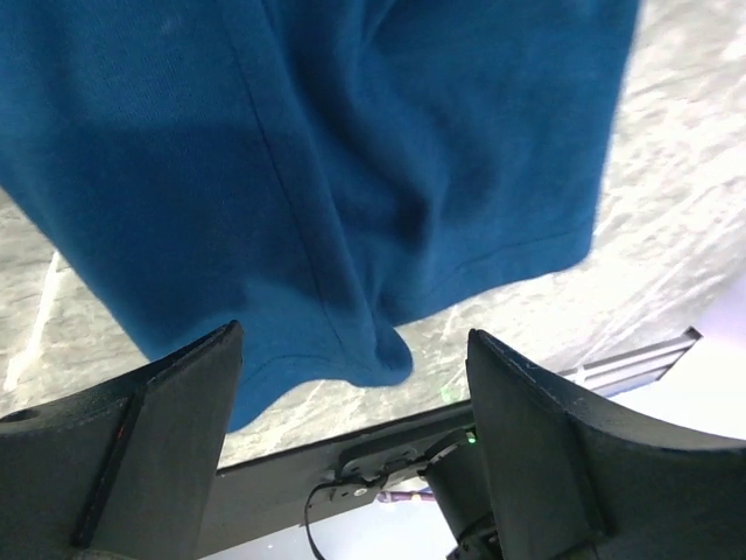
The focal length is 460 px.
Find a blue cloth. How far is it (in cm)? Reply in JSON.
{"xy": [322, 172], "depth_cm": 12.6}
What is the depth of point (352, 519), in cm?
42.8
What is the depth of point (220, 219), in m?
0.130
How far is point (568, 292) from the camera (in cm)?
27.7
